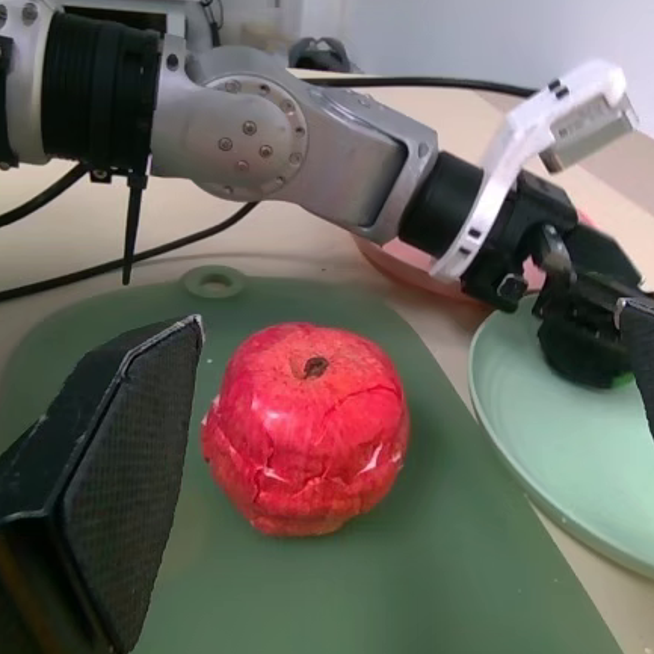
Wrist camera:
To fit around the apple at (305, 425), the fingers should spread 6.7 cm.
